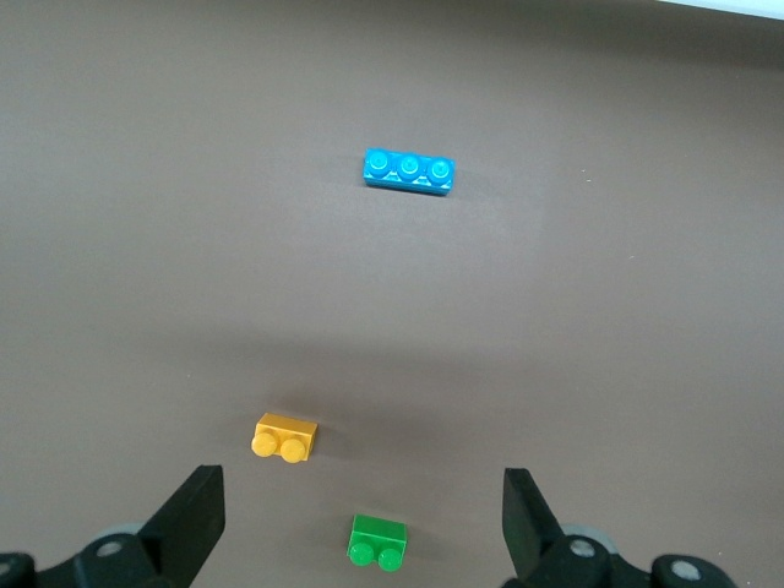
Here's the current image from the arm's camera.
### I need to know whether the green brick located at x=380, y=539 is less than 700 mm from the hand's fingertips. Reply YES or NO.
YES

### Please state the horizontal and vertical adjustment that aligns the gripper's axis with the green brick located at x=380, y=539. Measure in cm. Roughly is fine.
The gripper should go 1 cm left and 24 cm down.

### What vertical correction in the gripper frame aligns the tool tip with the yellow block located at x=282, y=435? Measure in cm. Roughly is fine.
Go 12 cm down.

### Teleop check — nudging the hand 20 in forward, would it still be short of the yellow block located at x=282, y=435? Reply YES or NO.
NO

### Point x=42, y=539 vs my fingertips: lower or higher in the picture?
Point x=42, y=539 is lower in the picture.

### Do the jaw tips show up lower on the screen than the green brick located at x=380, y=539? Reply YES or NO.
NO.

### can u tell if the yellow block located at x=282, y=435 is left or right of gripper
Going by the photo, left.

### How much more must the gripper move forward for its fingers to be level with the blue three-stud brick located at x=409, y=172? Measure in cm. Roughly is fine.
Roughly 34 cm.

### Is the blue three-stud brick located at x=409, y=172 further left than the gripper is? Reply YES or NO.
NO

